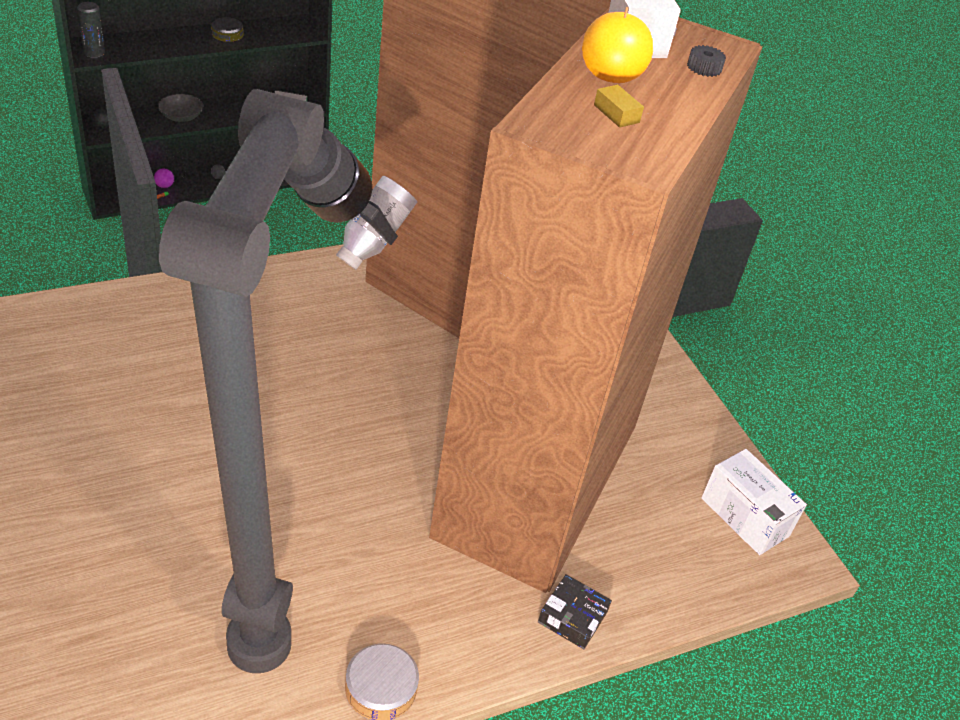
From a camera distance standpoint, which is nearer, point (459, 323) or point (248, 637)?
point (248, 637)

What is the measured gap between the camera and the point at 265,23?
304.8 cm

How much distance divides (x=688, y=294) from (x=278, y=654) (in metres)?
2.046

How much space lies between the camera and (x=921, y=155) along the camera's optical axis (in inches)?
154.96

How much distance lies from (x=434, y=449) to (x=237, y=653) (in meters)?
0.429

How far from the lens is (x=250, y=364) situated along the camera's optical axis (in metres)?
0.888

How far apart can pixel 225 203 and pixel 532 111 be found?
346mm

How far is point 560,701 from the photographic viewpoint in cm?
217.9

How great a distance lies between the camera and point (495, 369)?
3.884 feet

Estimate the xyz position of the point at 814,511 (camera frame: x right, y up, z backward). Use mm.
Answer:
(822, -372, -2630)

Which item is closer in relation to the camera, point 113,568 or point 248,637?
point 248,637

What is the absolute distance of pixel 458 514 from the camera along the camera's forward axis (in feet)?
4.505

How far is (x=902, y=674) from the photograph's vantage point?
7.631 feet

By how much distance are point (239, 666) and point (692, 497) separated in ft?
2.210

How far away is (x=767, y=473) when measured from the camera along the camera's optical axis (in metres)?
1.493

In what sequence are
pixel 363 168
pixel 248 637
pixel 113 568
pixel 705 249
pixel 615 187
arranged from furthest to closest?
pixel 705 249 → pixel 113 568 → pixel 248 637 → pixel 363 168 → pixel 615 187

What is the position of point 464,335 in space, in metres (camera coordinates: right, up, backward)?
(-0.017, 0.027, -1.173)
